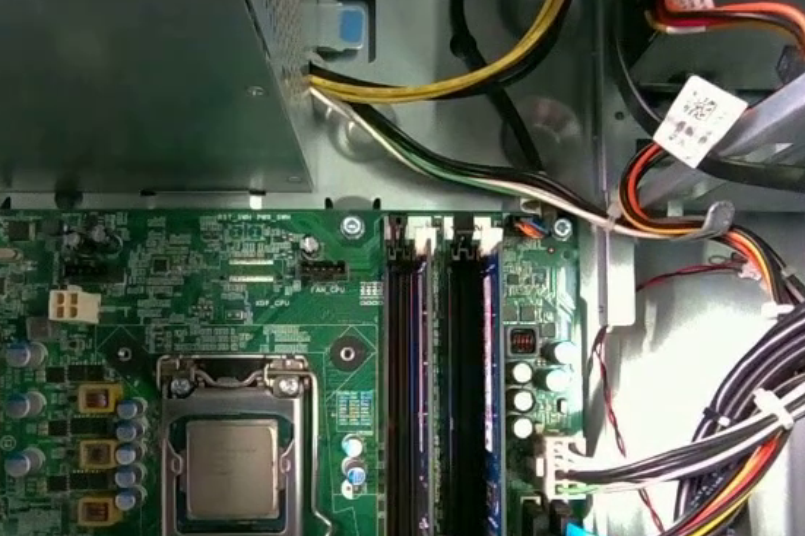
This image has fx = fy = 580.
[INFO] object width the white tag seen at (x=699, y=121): 13mm.
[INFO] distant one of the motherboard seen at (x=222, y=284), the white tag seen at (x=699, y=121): The motherboard.
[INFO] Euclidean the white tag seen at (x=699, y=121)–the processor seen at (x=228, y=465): 163mm.
